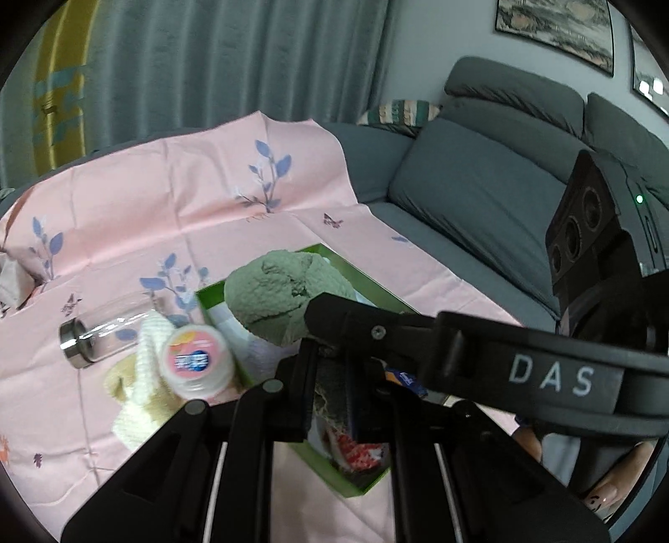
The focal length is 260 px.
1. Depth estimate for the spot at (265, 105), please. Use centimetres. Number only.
87.1
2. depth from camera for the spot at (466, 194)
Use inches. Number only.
24.3
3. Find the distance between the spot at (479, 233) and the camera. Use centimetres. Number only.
58.9
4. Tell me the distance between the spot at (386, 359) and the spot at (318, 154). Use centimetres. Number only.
63.9
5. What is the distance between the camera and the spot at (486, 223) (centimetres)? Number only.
57.7
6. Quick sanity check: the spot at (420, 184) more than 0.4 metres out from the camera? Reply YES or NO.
YES
